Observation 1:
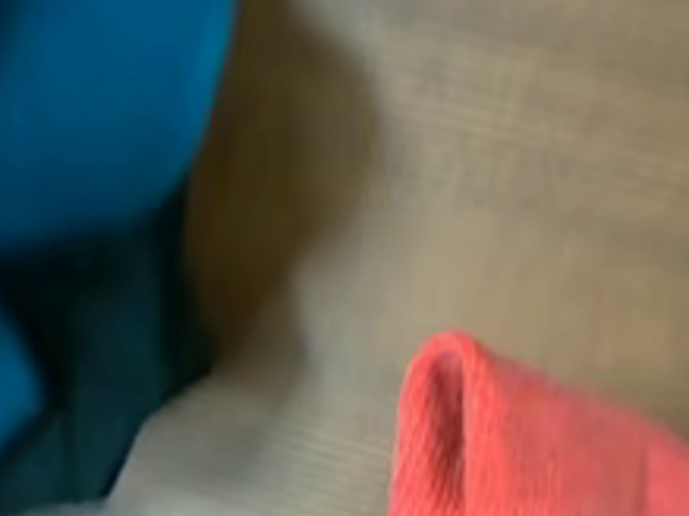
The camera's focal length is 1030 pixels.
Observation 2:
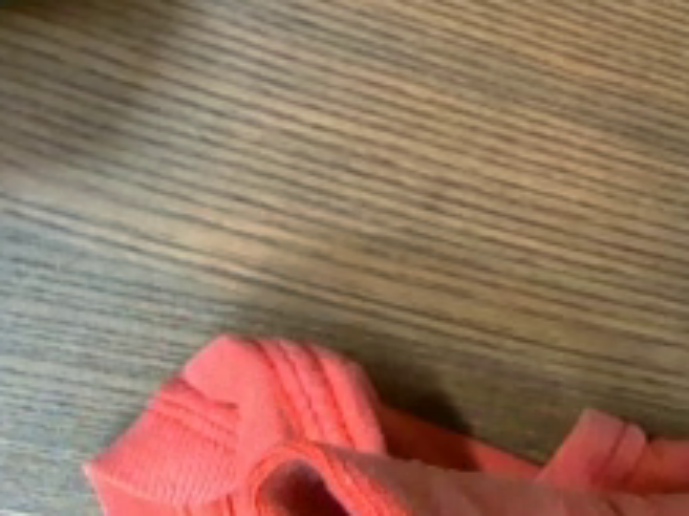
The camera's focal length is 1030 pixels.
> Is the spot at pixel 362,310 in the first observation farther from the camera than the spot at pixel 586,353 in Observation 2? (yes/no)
Yes.
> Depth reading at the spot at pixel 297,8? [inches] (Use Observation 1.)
Approx. 10.4 inches.
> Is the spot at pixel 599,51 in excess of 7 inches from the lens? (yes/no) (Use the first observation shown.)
Yes.
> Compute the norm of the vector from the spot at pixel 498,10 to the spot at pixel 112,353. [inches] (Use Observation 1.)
Approx. 5.0 inches.
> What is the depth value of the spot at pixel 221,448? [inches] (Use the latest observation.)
Approx. 8.1 inches.
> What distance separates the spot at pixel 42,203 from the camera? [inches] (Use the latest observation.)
Approx. 8.2 inches.
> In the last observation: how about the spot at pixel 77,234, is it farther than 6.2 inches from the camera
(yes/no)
Yes.
